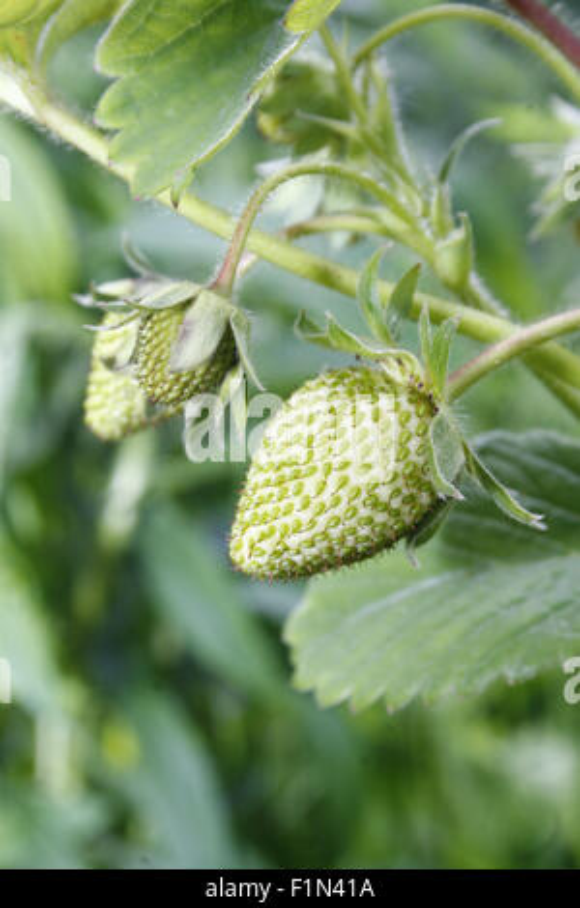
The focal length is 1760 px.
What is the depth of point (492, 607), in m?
0.251
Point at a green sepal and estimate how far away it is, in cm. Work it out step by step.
Location: (374, 298)
Opposite edges: (370, 257), (381, 340)
Apparent size = sqrt((381 - 370)^2 + (340 - 257)^2) = 84 px
Actual size ≈ 1.0 cm
Depth = focal length * actual size / apparent size = 1760 * 1.0 / 84 = 21.0 cm
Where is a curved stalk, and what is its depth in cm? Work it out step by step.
Location: (275, 186)
Opposite edges: (213, 284), (370, 176)
Apparent size = sqrt((370 - 213)^2 + (284 - 176)^2) = 191 px
Actual size ≈ 2.3 cm
Depth = focal length * actual size / apparent size = 1760 * 2.3 / 191 = 21.2 cm
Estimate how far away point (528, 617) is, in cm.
24.5
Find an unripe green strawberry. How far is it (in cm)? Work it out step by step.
Location: (337, 476)
Opposite edges: (252, 574), (418, 383)
Apparent size = sqrt((418 - 252)^2 + (574 - 383)^2) = 253 px
Actual size ≈ 3.0 cm
Depth = focal length * actual size / apparent size = 1760 * 3.0 / 253 = 20.9 cm
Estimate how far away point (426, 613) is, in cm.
25.4
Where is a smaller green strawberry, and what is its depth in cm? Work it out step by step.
Location: (113, 385)
Opposite edges: (111, 313), (115, 439)
Apparent size = sqrt((115 - 111)^2 + (439 - 313)^2) = 126 px
Actual size ≈ 1.6 cm
Depth = focal length * actual size / apparent size = 1760 * 1.6 / 126 = 22.3 cm
